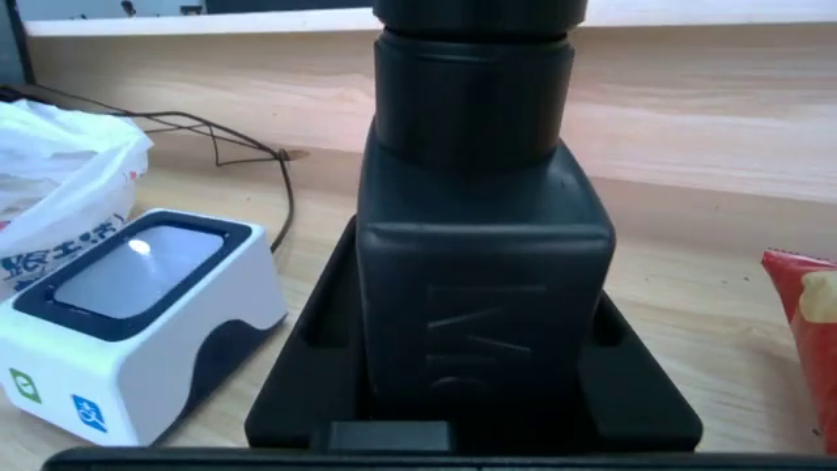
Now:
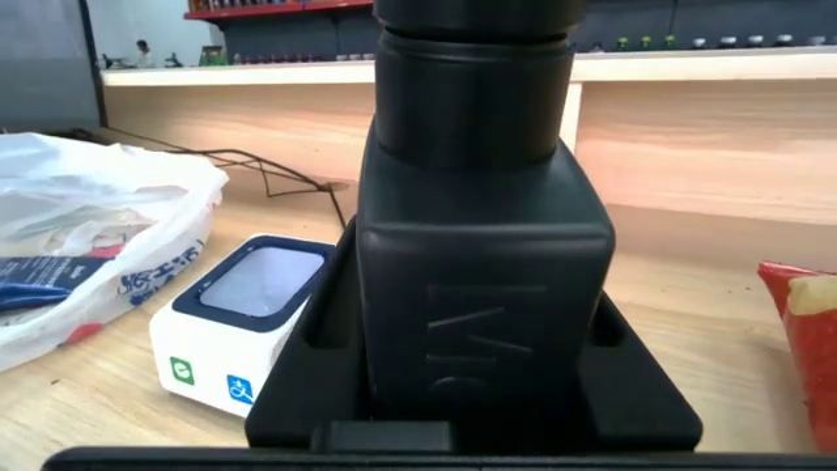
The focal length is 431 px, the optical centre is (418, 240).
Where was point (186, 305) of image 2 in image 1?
[30, 303]
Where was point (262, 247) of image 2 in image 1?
[155, 226]
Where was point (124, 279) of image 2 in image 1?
[7, 261]
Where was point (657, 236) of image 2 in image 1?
[644, 214]
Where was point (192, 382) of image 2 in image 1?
[39, 400]
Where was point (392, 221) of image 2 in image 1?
on the gripper
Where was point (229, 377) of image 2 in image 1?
[75, 397]
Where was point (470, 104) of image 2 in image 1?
on the gripper
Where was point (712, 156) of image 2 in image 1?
[712, 123]
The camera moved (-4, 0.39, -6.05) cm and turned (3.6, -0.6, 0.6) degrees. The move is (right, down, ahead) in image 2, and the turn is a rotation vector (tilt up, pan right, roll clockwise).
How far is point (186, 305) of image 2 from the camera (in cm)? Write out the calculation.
Same point in image 1: (30, 303)
Lens distortion: small
Without the rotation = (30, 303) rotated by (-3.6, 0.6, -0.6) degrees = (35, 334)
Disparity in x = 35 - 186 = -151 px
Pixels from centre = 35 - 418 = -383 px
Depth = (focal length × move right - pixels from centre × move ahead) / disparity = (431 × (-4) - (-383) × (-6.05)) / (-151) = (-1724 - 2317.15) / (-151) = -4041.15 / (-151) = 26.8 cm
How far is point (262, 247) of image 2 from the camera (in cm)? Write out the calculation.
Same point in image 1: (155, 226)
Lens distortion: small
Without the rotation = (155, 226) rotated by (-3.6, 0.6, -0.6) degrees = (161, 256)
Disparity in x = 161 - 262 = -101 px
Pixels from centre = 161 - 418 = -257 px
Depth = (focal length × move right - pixels from centre × move ahead) / disparity = (431 × (-4) - (-257) × (-6.05)) / (-101) = (-1724 - 1554.85) / (-101) = -3278.85 / (-101) = 32.5 cm
